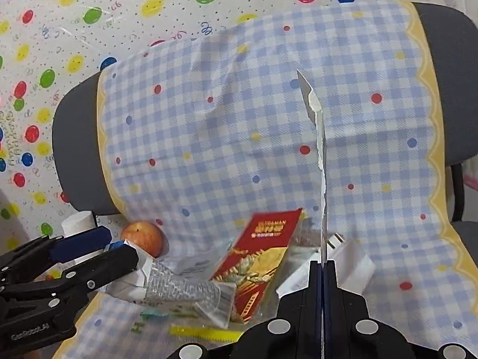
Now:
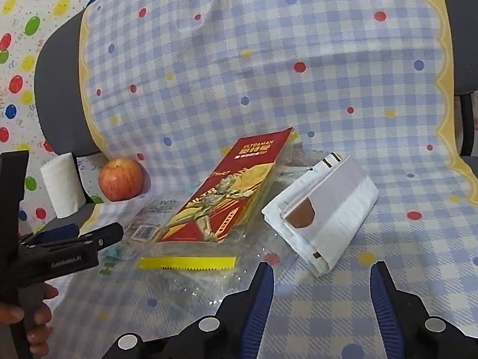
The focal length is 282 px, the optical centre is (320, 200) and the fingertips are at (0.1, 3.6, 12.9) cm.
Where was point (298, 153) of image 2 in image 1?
[306, 232]
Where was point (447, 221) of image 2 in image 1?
[434, 290]
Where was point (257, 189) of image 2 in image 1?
[274, 274]
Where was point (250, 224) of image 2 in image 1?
[268, 303]
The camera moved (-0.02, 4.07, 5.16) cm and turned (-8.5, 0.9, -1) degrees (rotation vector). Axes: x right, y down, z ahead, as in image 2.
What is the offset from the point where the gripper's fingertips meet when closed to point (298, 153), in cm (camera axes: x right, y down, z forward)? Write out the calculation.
In image 1: (306, 232)
Lens distortion: small
With the camera's turn undone = (306, 232) rotated by (8.5, -0.9, 1) degrees = (301, 190)
Parallax in y = 190 − 153 = 37 px
Pixels from centre = 190 − 200 = -10 px
Depth = (focal length × move down − pixels from centre × move ahead) ÷ parallax = (282 × 4.07 − (-10) × 5.16) ÷ 37 = (1147.74 − (-51.6)) ÷ 37 = 1199.34 ÷ 37 = 32.4 cm
Right of the camera = (x − centre x) × depth ÷ focal length = (298 − 320) × 32.4 ÷ 282 = -2.5 cm
Down from the camera = (y − centre y) × depth ÷ focal length = (153 − 200) × 32.4 ÷ 282 = -5.4 cm
From the fingertips = (right, down, depth) − fingertips = (-2.5, -5.4, 32.4) − (0.1, 3.6, 12.9) = (-2.6, -9.0, 19.5) cm
Between the fingers? no
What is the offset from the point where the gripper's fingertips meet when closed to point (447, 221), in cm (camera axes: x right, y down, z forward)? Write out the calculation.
In image 1: (434, 290)
Lens distortion: too large to triangulate
Estimated depth ≈ 26.4 cm
Right of the camera ≈ 12.8 cm
Down from the camera ≈ 2.1 cm
From the fingertips = (right, down, depth) − fingertips = (12.8, 2.1, 26.4) − (0.1, 3.6, 12.9) = (12.7, -1.5, 13.5) cm
Between the fingers? no
